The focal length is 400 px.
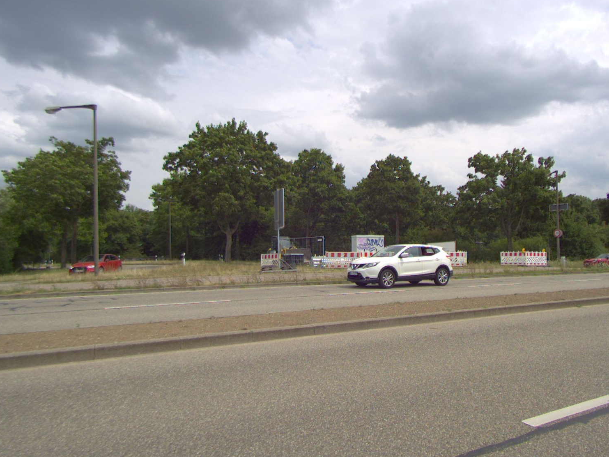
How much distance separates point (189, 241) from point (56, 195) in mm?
42850

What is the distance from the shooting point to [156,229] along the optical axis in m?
72.5

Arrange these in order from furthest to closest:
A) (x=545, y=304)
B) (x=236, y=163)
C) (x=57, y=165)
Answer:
(x=236, y=163) → (x=57, y=165) → (x=545, y=304)

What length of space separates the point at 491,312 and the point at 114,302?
860 centimetres

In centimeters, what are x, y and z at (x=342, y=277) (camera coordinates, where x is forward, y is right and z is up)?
(1701, 160, -200)

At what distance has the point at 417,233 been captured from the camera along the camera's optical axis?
150 feet

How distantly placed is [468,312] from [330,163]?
47.3m

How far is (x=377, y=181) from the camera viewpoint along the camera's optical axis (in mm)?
44369

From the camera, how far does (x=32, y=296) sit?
11.6m

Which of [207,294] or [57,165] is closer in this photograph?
[207,294]

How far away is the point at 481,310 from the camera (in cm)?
800

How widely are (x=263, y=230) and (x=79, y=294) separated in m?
46.5

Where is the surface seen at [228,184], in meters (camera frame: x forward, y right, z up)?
(43.98, -8.11, 4.54)

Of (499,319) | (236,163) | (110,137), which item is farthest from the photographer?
(236,163)

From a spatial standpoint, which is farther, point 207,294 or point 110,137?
point 110,137

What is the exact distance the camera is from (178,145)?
41102 mm

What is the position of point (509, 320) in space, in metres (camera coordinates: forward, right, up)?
(7.27, 3.78, -1.62)

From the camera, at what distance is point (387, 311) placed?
24.2ft

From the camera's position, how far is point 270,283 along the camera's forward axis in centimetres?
1522

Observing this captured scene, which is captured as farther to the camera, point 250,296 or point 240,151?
point 240,151

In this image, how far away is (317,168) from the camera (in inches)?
1948

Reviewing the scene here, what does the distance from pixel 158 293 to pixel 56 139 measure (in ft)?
84.8

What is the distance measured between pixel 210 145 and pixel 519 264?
2888 cm
